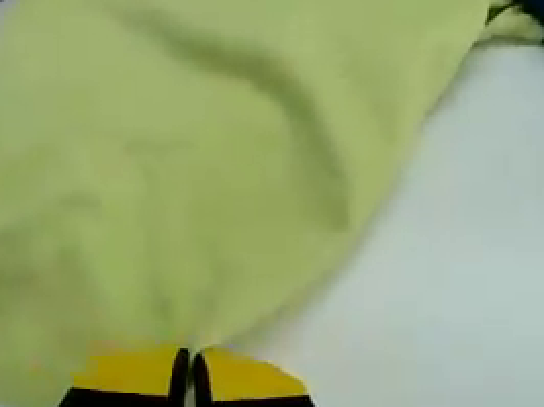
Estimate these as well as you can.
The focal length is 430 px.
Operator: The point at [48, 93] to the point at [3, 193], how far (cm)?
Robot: The real-world distance between the point at [48, 93] and the point at [3, 193] is approximately 6.8 cm.
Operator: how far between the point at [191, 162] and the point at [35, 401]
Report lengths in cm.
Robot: The estimated distance from the point at [35, 401] to the point at [191, 162] is 11.4 cm.
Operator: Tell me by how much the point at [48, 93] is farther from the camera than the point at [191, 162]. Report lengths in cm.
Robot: Relative to the camera, the point at [48, 93] is deeper than the point at [191, 162] by 4.4 cm.
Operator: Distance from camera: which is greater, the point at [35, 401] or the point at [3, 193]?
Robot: Of the two, the point at [35, 401] and the point at [3, 193], the farther is the point at [3, 193].
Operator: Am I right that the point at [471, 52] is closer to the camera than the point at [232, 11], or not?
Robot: Yes.
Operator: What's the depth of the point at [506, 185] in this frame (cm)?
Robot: Looking through the camera, the point at [506, 185] is about 15.0 cm away.
